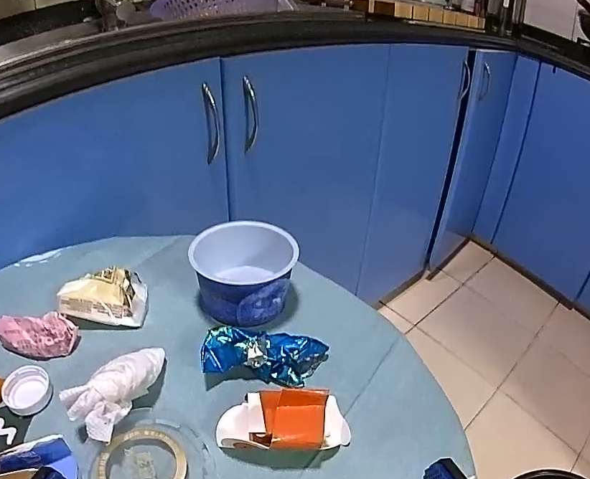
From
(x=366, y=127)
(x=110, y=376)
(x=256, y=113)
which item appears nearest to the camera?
(x=110, y=376)

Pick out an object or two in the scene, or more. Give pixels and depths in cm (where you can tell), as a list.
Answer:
- white tissue (117,393): 24.5 cm
- blue cup (244,272)
- glossy cabinet doors (318,142): 74.0 cm
- clear lid (149,472)

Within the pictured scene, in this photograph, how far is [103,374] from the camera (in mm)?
250

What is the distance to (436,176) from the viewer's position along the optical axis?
114.6cm

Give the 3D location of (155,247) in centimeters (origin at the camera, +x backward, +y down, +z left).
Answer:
(-44.0, 0.5, 14.2)

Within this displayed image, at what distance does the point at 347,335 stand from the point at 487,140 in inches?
46.05

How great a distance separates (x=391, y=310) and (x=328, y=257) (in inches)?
16.86

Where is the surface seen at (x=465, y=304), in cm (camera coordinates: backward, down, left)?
(-131.3, 18.2, -53.9)

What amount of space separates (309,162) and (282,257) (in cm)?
40.7

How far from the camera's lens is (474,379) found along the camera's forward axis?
1.065 metres

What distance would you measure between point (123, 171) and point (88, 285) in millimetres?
214

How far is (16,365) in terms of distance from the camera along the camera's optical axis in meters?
0.296

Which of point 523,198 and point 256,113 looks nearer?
point 256,113

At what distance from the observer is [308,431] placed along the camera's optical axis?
0.236 m

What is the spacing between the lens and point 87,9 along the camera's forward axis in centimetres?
81.5

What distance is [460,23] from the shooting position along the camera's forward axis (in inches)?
36.55

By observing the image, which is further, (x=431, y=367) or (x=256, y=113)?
(x=431, y=367)

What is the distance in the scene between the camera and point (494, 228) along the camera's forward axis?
4.943 ft
